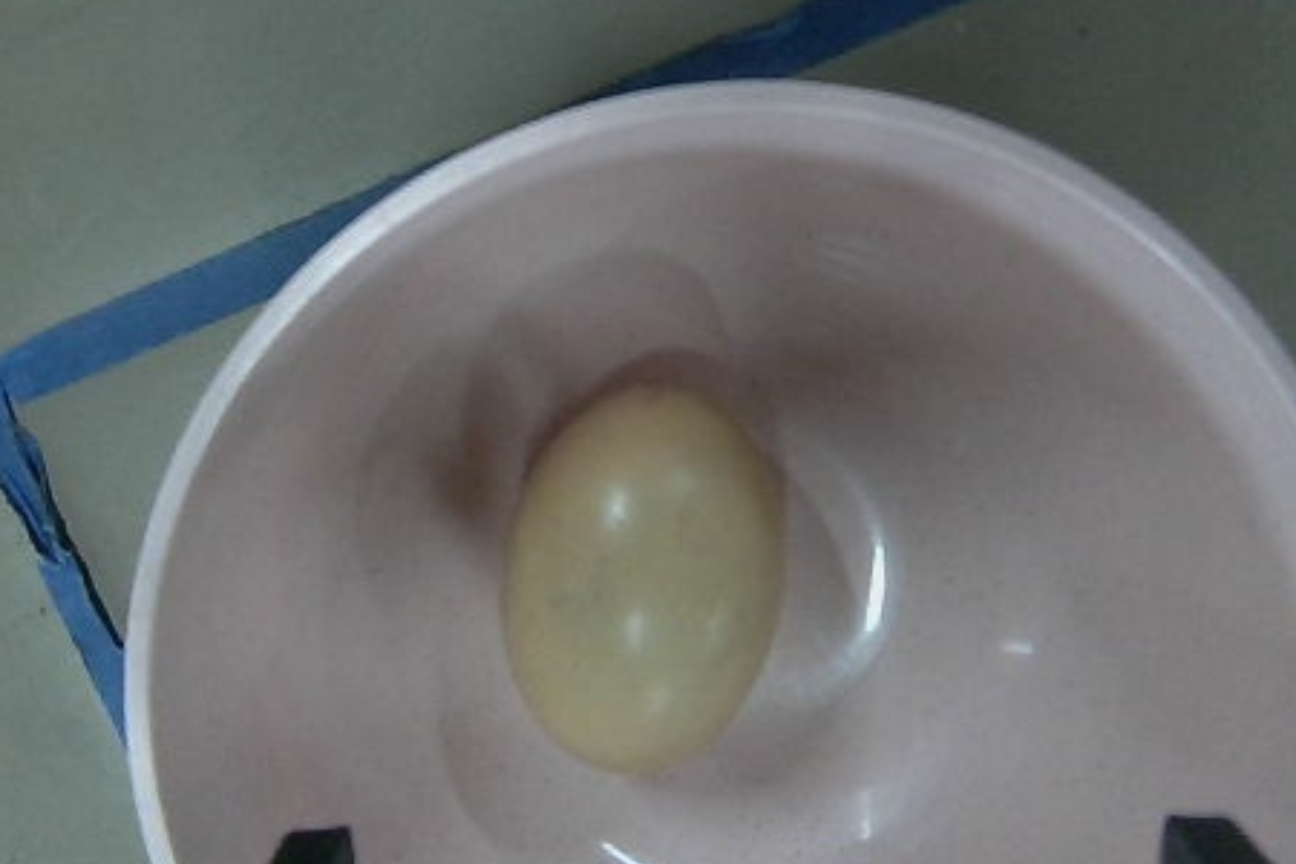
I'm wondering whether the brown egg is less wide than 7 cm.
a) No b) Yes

b)

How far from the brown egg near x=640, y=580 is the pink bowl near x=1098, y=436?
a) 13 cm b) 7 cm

b)

